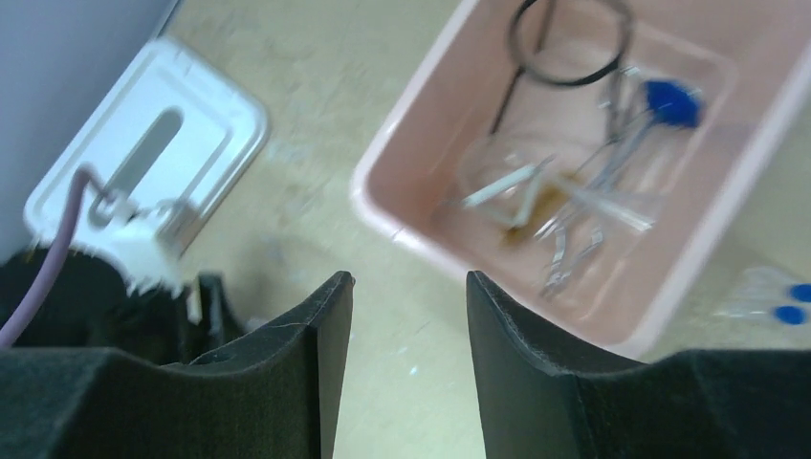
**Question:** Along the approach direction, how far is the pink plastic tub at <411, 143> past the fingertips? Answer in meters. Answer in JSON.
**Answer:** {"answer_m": 0.170}

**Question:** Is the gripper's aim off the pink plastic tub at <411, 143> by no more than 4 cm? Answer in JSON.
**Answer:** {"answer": false}

